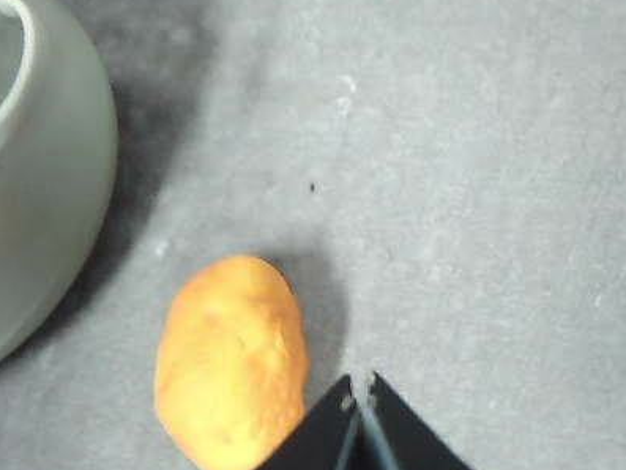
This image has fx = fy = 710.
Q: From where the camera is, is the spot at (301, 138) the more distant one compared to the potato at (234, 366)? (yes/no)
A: Yes
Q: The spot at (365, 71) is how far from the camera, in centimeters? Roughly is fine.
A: 37 cm
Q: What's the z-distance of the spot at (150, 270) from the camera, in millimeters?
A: 376 mm
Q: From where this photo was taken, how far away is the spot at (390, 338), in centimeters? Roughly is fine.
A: 32 cm
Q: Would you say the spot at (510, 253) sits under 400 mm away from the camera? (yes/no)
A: Yes
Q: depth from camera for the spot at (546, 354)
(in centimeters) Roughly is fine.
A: 30 cm
